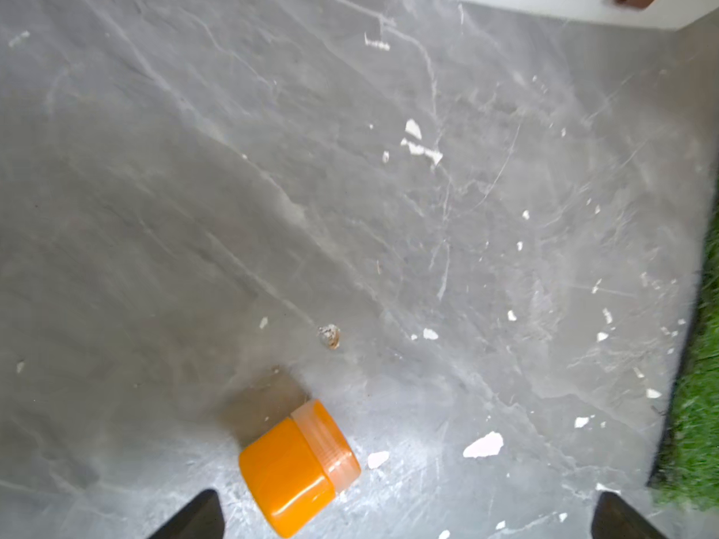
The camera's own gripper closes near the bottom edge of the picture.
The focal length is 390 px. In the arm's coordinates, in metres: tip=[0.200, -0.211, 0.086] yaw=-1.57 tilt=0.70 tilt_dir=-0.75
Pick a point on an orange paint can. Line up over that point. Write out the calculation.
Orange paint can: pixel (296, 467)
Where the gripper would land: (337, 450)
Offset right in the picture ≈ -0.014 m
Offset up in the picture ≈ -0.004 m
Picture right, in the arm's axes = (cos(yaw), sin(yaw)) = (cos(-1.57), sin(-1.57)) = (0.001, -1.000)
Picture up, in the arm's axes = (-sin(yaw), cos(yaw)) = (1.000, 0.001)
Move = offset right × picture right + offset up × picture up = -0.014 × (0.001, -1.000) + (-0.004) × (1.000, 0.001) = (-0.004, 0.014) m
Target = tip + move = (0.200, -0.211) + (-0.004, 0.014) = (0.196, -0.197) m
Distance to move = √((-0.004)² + 0.014²) = 0.015 m
Lined up before moving (within 0.02 m)? 0.015 < 0.02, so yes
